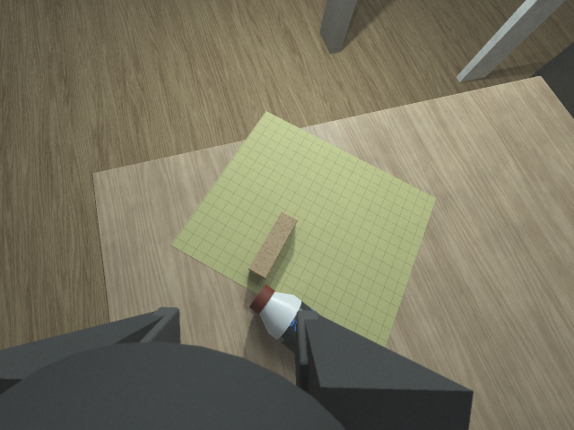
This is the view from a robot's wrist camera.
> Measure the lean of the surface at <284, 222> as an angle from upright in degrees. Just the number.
90
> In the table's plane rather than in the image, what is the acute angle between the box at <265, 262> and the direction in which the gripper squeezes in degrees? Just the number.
63
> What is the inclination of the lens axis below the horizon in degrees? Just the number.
72
